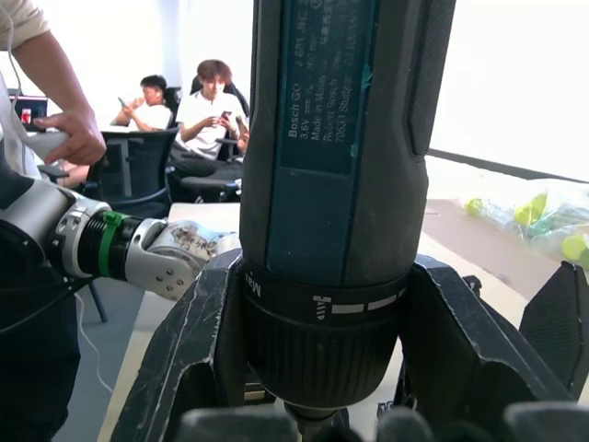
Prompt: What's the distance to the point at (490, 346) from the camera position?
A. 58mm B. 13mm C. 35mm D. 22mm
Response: A.

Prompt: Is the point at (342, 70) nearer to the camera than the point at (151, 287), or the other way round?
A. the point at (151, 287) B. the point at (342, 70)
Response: B.

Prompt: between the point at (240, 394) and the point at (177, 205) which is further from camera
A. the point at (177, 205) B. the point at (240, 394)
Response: A.

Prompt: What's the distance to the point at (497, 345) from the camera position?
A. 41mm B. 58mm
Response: B.

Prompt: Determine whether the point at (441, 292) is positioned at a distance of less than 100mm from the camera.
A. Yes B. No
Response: A.

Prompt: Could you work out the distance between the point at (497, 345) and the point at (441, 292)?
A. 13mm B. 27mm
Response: A.

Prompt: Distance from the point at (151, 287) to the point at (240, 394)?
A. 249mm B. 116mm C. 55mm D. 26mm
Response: A.

